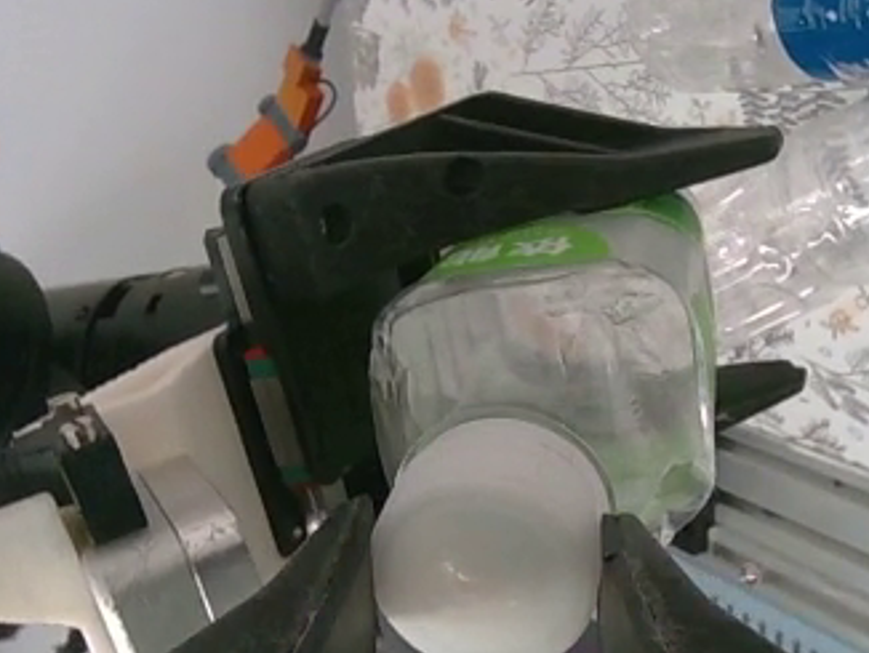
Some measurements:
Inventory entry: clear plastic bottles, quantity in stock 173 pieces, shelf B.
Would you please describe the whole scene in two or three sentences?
A clear, squarish bottle with a green label and a white cap is held by a black gripper, while dark fingers at the bottom edge grip the cap. Other clear plastic bottles lie on a floral-patterned surface to the right. An orange and grey device with a cable is near the top left, and a ridged metal bar is at the lower right.
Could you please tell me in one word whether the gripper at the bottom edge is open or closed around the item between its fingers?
Closed
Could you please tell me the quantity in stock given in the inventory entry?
173 pieces
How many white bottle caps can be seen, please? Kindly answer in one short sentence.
There is one white bottle cap.
